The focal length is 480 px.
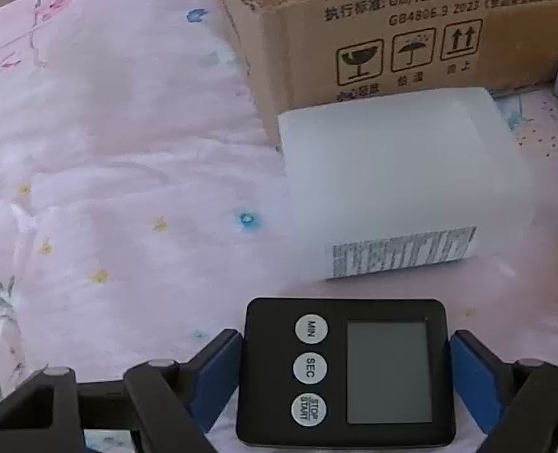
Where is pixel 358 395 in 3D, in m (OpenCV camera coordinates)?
(0.023, 0.051, 0.137)

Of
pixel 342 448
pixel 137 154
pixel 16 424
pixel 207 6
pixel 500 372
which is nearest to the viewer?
pixel 16 424

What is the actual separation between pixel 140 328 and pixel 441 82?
0.164m

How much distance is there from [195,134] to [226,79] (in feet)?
0.144

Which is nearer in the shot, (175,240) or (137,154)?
(175,240)

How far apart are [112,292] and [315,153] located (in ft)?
0.311

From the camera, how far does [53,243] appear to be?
0.646 ft

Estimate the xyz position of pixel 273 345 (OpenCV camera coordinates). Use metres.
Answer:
(-0.002, 0.037, 0.149)

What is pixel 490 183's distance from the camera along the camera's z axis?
14.5cm

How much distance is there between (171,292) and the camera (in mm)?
179

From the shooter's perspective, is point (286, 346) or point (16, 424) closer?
point (16, 424)

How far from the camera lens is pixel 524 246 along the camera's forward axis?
174mm

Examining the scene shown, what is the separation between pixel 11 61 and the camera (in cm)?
29.8

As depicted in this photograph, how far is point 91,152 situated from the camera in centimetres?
22.6

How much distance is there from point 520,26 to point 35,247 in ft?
0.787

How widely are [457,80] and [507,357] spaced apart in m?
0.127

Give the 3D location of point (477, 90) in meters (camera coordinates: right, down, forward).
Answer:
(0.076, -0.054, 0.170)

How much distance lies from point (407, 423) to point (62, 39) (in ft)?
1.057

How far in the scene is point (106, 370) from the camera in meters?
0.162

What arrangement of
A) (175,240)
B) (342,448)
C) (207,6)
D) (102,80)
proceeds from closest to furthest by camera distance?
(342,448) → (175,240) → (102,80) → (207,6)

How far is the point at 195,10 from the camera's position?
0.990 ft

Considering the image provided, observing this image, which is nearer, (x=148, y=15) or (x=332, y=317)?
(x=332, y=317)

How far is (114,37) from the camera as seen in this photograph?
0.291 m
